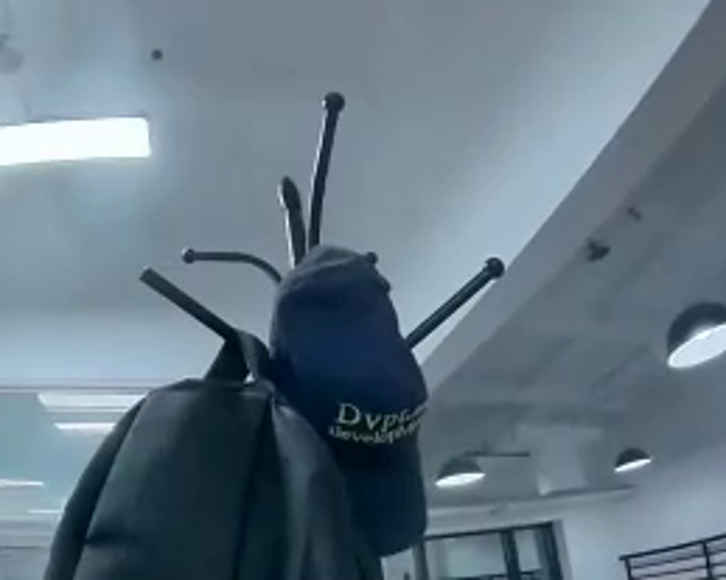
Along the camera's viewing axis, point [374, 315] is 331 millimetres out.
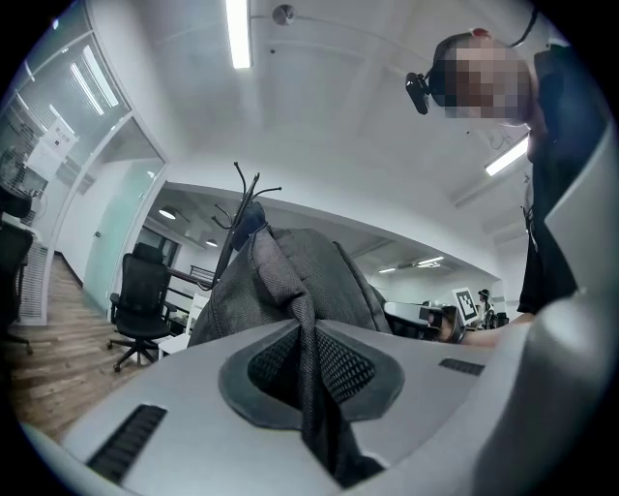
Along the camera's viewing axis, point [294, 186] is 1806 millimetres out.
